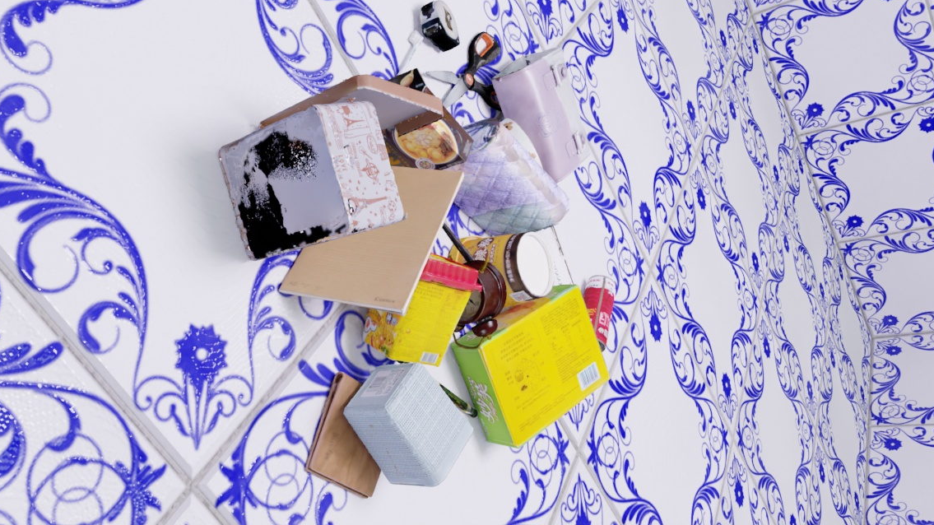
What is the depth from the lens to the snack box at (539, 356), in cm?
107.6
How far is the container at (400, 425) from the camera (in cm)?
85.0
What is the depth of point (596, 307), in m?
1.286
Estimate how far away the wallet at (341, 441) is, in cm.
85.9
